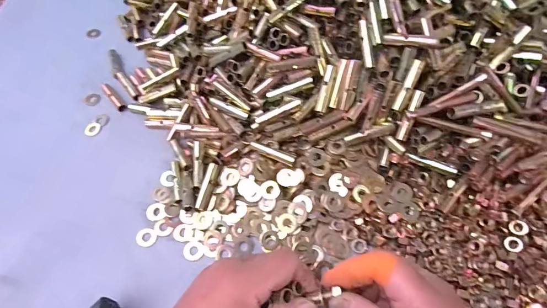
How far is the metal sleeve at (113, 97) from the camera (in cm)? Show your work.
Edges: (102, 83), (124, 110)
True size ≈ 3.8 cm
Apparent size = √((124 − 102)² + (110 − 83)²) = 35 px
Focal length ≈ 350 px
Depth = focal length × true size ÷ apparent size = 350 × 3.8 ÷ 35 = 38.0 cm
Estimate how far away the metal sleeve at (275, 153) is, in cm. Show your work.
Edges: (249, 144), (294, 162)
True size ≈ 4.5 cm
Apparent size = √((294 − 249)² + (162 − 144)²) = 48 px
Depth = focal length × true size ÷ apparent size = 350 × 4.5 ÷ 48 = 32.8 cm
